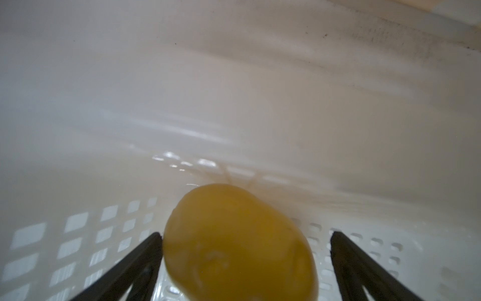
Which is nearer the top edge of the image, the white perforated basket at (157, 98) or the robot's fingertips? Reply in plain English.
The white perforated basket at (157, 98) is nearer the top of the image than the robot's fingertips.
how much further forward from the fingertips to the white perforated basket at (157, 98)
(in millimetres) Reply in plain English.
Looking down the gripper's axis, the fingertips are behind the white perforated basket at (157, 98) by 80mm.
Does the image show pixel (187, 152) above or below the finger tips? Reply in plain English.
Pixel (187, 152) appears above the finger tips in the image.
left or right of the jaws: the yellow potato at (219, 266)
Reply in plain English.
To center on the yellow potato at (219, 266), the arm must translate left.
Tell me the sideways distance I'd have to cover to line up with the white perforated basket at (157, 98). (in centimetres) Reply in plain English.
Centering the tool tip on the white perforated basket at (157, 98) calls for a sideways translation of 7.2cm left.
